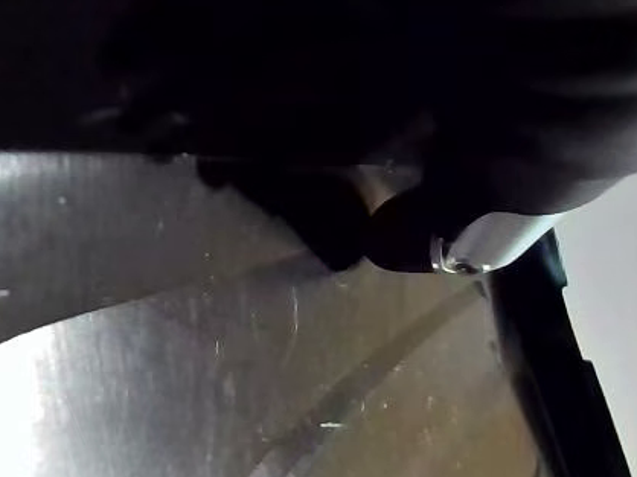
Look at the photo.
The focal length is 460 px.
point (410, 389) camera depth: 135 mm.
range offset point (447, 471) behind point (113, 253): 67 mm.
point (80, 98) distance to camera: 74 mm.
direct distance point (72, 313)–point (113, 253): 12 mm.
point (44, 98) depth from viewpoint: 70 mm.
